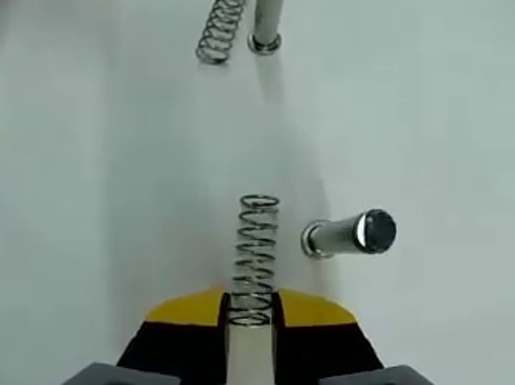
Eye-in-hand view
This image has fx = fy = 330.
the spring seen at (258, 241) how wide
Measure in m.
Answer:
0.016 metres
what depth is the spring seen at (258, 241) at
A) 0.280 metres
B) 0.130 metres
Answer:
B) 0.130 metres
